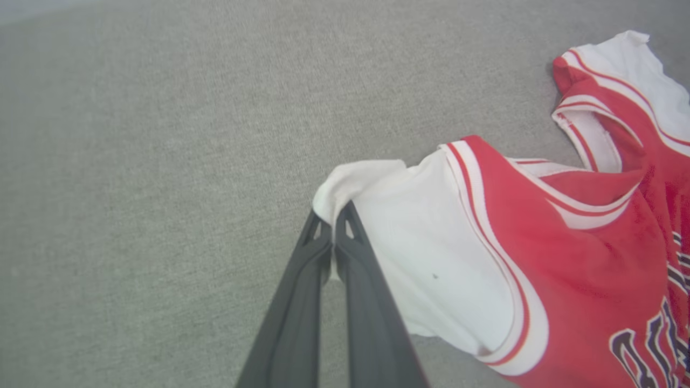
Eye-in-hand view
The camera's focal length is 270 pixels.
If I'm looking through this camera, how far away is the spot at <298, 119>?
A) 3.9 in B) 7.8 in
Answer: B) 7.8 in
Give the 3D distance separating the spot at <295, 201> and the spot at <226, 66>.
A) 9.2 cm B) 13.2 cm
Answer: B) 13.2 cm
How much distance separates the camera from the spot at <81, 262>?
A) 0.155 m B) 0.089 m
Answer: A) 0.155 m
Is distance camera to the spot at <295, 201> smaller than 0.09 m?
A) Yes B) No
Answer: B) No
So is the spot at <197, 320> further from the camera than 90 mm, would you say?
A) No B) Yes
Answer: B) Yes
